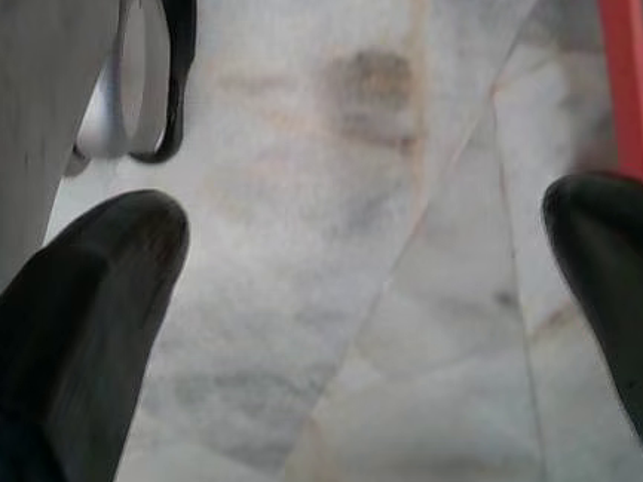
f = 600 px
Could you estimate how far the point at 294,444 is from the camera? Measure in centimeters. 79.9 centimeters
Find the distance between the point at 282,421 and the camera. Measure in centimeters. 77.9 centimeters
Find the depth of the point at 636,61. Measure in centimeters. 48.4 centimeters
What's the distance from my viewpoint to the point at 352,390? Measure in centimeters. 77.1 centimeters
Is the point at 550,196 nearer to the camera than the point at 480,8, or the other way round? the point at 550,196
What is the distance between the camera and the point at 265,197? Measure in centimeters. 63.5 centimeters
